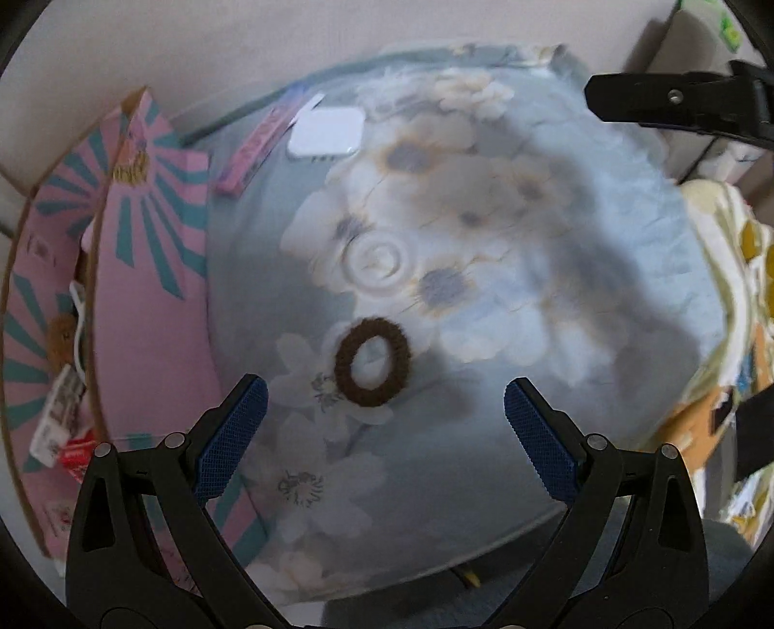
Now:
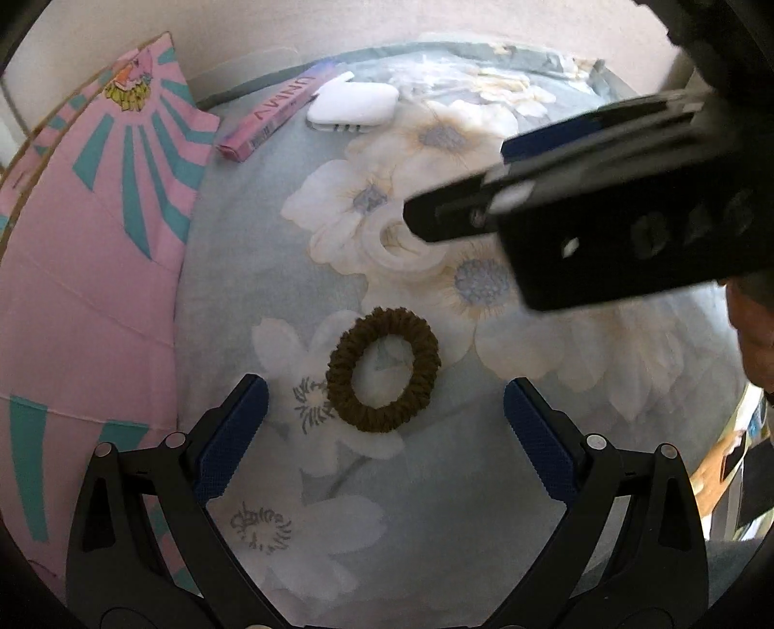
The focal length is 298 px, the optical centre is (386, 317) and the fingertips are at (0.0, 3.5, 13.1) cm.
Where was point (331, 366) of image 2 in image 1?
[337, 364]
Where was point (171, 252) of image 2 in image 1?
[197, 288]
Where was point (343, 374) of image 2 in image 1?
[345, 369]
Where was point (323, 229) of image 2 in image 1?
[316, 257]
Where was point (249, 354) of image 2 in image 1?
[276, 362]
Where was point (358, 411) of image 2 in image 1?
[358, 393]
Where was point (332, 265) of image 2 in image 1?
[328, 286]
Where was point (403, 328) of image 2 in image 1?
[384, 332]
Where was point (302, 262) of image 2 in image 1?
[304, 287]
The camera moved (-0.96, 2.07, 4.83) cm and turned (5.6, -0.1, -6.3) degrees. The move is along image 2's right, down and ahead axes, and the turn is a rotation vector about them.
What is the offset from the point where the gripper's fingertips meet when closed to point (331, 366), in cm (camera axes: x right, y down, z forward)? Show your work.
In image 1: (337, 364)
Lens distortion: small
Corrected for the turn = (337, 364) rotated by (-5.6, 0.1, 6.3) degrees = (330, 389)
Disparity in y = 389 - 366 = 23 px
Pixels from centre = 389 - 317 = 72 px
Depth = (focal length * move down - pixels from centre * move ahead) / disparity = (298 * 2.07 - 72 * 4.83) / 23 = (616.86 - 347.76) / 23 = 269.1 / 23 = 11.7 cm
Right of the camera = (x - centre x) * depth / focal length = (331 - 386) * 11.7 / 298 = -2.2 cm
Down from the camera = (y - centre y) * depth / focal length = (366 - 317) * 11.7 / 298 = 1.9 cm
Offset = (right, down, depth) - fingertips = (-2.2, 1.9, 11.7) - (0.0, 3.5, 13.1) = (-2.2, -1.6, -1.4) cm
Would closing now pinch that exact spot? maybe
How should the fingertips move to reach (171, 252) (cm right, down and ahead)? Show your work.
In image 1: (197, 288)
Lens distortion: too large to triangulate
Depth ≈ 14.0 cm
Right of the camera ≈ -12.7 cm
Down from the camera ≈ -3.8 cm
Offset = (right, down, depth) - fingertips = (-12.7, -3.8, 14.0) - (0.0, 3.5, 13.1) = (-12.7, -7.3, 0.9) cm
Would closing now pinch that exact spot? no
